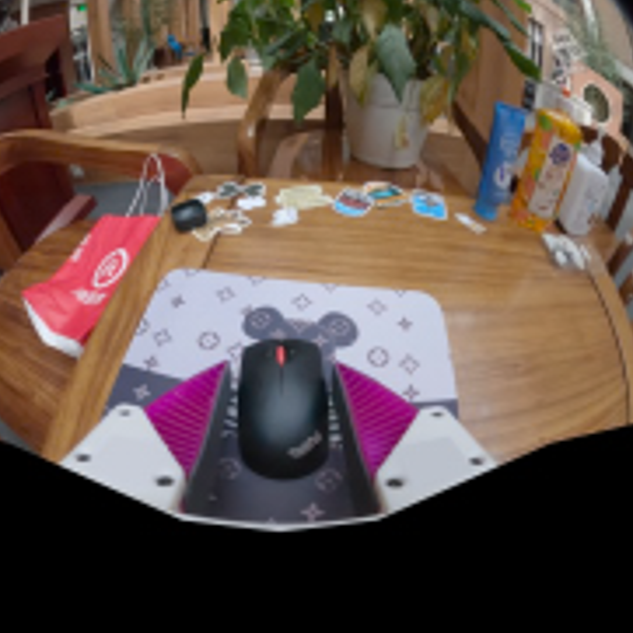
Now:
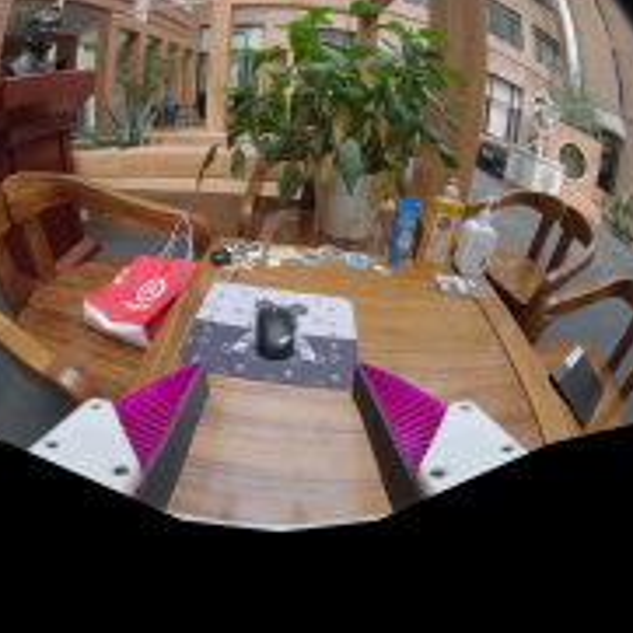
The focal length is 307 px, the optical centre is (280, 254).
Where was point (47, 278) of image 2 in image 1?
[8, 261]
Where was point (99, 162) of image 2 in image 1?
[92, 110]
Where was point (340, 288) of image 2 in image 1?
[414, 268]
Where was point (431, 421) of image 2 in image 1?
on the gripper
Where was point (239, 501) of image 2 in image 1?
out of view
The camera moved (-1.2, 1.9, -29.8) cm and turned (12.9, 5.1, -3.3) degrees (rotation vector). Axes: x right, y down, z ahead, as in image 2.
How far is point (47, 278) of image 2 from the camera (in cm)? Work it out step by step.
Same point in image 1: (8, 261)
Lens distortion: too large to triangulate
Depth ≈ 77.5 cm
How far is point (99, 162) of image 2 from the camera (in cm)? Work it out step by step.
Same point in image 1: (92, 110)
Lens distortion: too large to triangulate
Depth ≈ 218.2 cm
